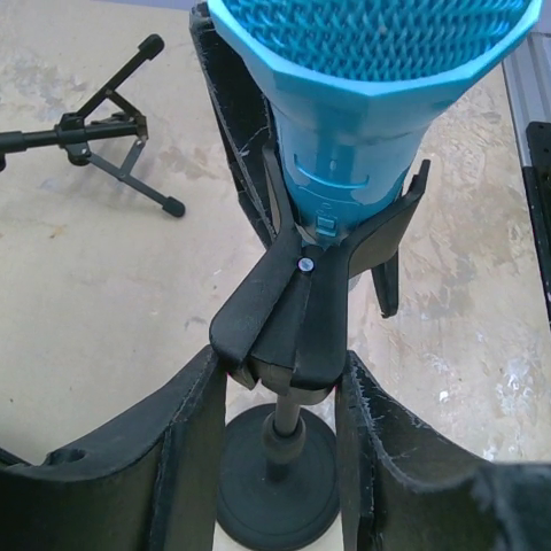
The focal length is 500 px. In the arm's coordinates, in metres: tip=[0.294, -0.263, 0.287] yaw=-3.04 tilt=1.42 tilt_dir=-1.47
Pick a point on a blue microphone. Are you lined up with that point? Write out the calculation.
Blue microphone: at (363, 66)
Going straight down, the gripper lands at: (281, 360)
Error right in the image ≈ 0.015 m
Error up in the image ≈ 0.022 m
Image right, in the arm's axes = (cos(yaw), sin(yaw)) = (cos(-3.04), sin(-3.04)) = (-0.995, -0.101)
Image up, in the arm's axes = (-sin(yaw), cos(yaw)) = (0.101, -0.995)
Move = error right × image right + error up × image up = 0.015 × (-0.995, -0.101) + 0.022 × (0.101, -0.995) = (-0.013, -0.023) m
Goal = tip + move = (0.294, -0.263) + (-0.013, -0.023) = (0.281, -0.286) m
Length of the move = √((-0.013)² + (-0.023)²) = 0.026 m
Lined up (within 0.02 m)? 0.026 ≥ 0.02, so no
